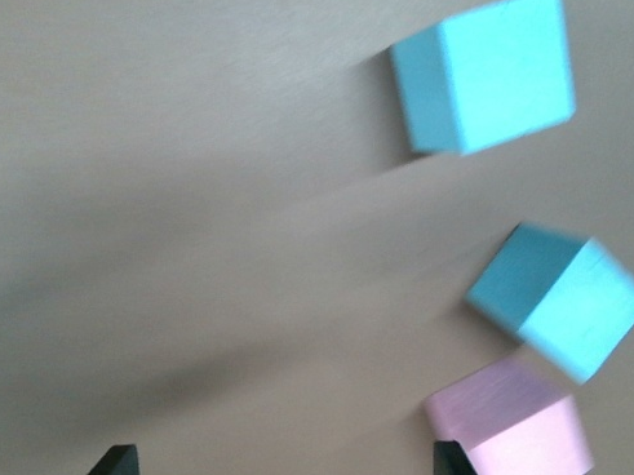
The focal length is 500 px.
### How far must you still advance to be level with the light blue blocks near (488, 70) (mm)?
75 mm.

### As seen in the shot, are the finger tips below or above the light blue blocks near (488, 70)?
Below.

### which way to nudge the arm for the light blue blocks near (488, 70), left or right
Right.

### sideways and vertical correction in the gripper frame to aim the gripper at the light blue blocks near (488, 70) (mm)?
Right: 87 mm; up: 139 mm.

